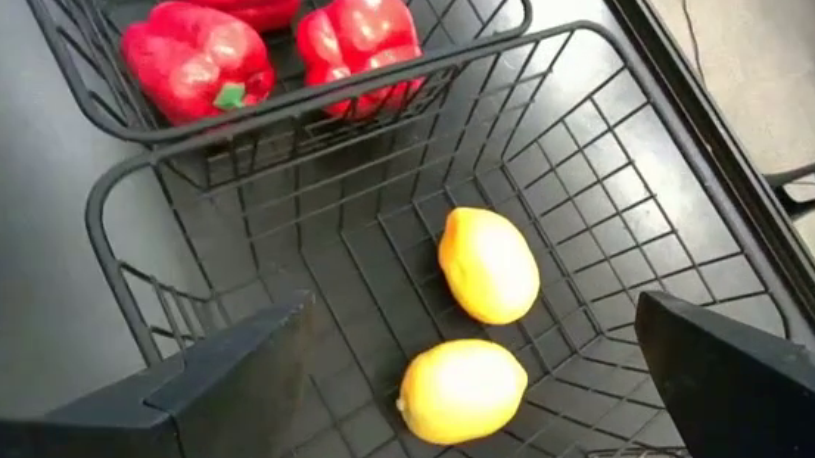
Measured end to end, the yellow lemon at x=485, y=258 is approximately 8.1 centimetres.
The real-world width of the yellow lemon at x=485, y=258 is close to 5.8 centimetres.
